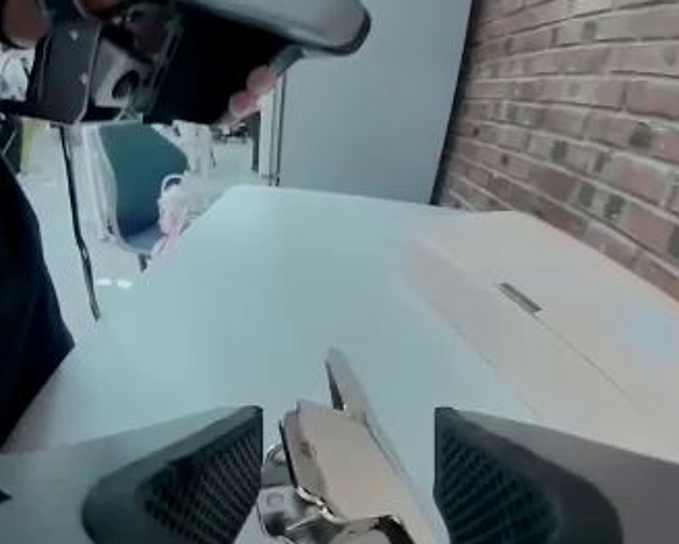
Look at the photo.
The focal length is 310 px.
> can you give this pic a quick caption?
a gripper reaches toward a shiny metal object, with a pale box and a brick wall off to the right.
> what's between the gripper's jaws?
a shiny metal object with a flat tan-looking face
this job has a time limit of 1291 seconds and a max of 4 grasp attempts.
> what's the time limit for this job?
the time limit is 1291 seconds.
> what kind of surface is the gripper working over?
a smooth white tabletop
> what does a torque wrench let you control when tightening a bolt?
how much twisting force you apply
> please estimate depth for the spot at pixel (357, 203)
About 0.584 m from the camera.
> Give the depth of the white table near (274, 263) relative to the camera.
0.341 m from the camera.
